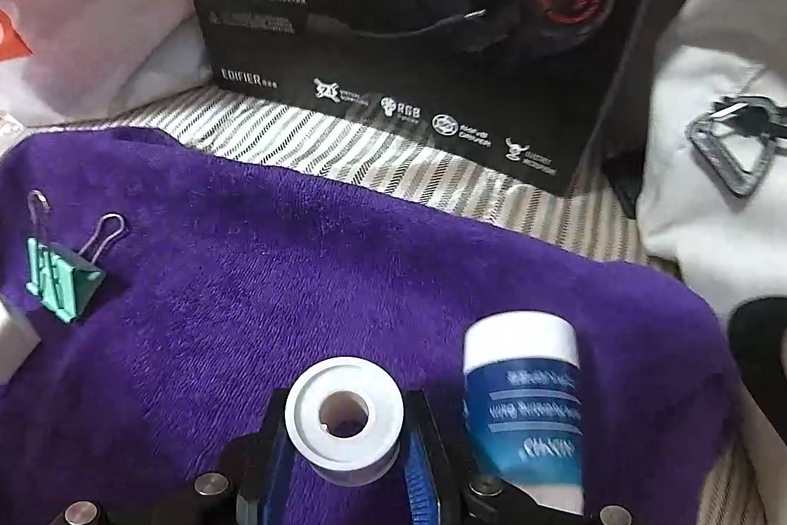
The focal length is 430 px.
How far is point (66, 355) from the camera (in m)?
0.152
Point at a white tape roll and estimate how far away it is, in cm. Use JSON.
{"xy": [341, 396], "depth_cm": 10.6}
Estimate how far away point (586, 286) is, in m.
0.122
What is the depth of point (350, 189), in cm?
14.4
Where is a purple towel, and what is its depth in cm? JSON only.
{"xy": [243, 275], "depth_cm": 16.5}
